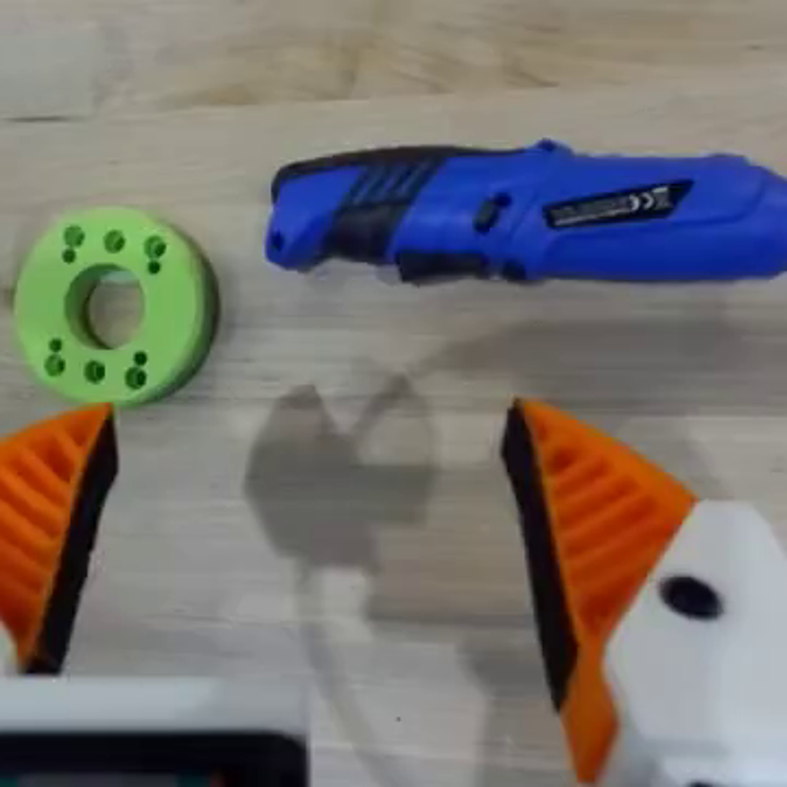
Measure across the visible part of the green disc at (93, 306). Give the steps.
True span ≈ 9.1 cm
Opposite edges: (14, 306), (215, 306)
Span in pixels = 215 − 14 = 201 px
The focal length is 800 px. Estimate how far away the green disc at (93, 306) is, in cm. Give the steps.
Distance from the camera = focal length × true span / span in pixels = 800 × 9.1 / 201 = 36.2 cm
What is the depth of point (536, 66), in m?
0.337
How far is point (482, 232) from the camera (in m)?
0.276
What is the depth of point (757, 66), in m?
0.320
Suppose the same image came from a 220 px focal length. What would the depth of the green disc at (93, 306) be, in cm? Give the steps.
Distance from the camera = focal length × true span / span in pixels = 220 × 9.1 / 201 = 10.0 cm
